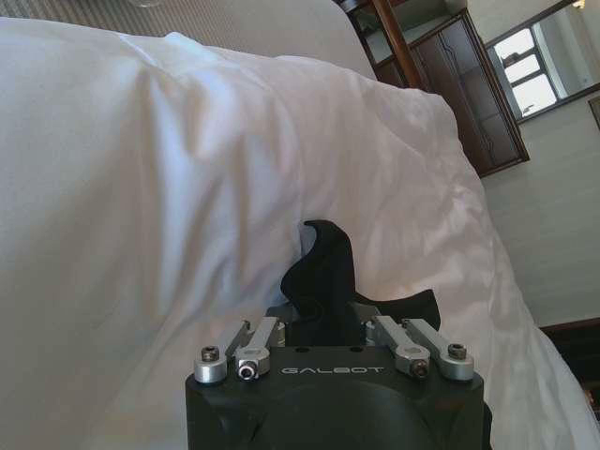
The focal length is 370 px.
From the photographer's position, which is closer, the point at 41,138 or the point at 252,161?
the point at 41,138

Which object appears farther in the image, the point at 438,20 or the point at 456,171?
the point at 438,20

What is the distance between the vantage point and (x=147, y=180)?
139mm

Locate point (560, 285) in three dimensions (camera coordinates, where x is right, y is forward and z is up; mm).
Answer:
(2261, 3212, -479)

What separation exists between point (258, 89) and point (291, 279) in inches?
4.65

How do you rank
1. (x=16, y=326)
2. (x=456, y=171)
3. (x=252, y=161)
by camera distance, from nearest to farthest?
(x=16, y=326) → (x=252, y=161) → (x=456, y=171)

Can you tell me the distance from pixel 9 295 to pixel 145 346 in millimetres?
73

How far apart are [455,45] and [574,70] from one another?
0.953 metres

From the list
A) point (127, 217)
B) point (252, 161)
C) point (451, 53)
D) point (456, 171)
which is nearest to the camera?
point (127, 217)

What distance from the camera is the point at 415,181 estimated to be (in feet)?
1.835

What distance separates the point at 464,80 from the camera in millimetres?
2647

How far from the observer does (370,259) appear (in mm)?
361

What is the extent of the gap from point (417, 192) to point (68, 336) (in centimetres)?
51.9

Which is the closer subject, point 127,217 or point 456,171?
point 127,217

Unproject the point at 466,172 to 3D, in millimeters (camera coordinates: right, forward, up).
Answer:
(547, 1226, 195)

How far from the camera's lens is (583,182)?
2.925 m

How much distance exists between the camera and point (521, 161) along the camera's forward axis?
2.655 metres

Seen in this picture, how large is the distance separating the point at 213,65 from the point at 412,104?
59.0cm

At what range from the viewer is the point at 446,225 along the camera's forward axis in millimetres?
659

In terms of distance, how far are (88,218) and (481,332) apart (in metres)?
0.606

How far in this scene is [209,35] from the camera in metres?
0.552

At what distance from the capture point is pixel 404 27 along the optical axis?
2.854 m

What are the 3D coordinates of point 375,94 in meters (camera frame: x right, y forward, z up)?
(0.093, 0.464, 0.172)
